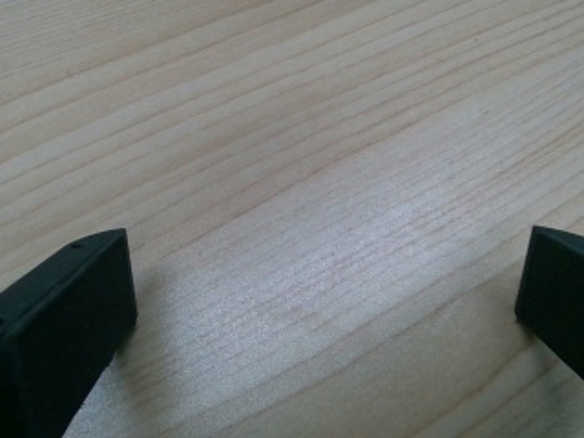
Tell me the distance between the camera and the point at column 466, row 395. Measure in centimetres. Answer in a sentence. The depth is 11.5 centimeters.
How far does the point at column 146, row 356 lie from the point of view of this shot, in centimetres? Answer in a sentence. It's roughly 11.0 centimeters from the lens.
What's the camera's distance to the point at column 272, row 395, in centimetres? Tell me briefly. Depth: 11.3 centimeters.
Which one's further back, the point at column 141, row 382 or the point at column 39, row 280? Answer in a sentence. The point at column 141, row 382 is deeper.
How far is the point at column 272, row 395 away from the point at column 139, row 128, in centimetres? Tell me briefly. About 11.0 centimeters, straight-line.
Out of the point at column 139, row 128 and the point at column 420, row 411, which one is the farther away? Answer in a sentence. The point at column 139, row 128, it's more distant.
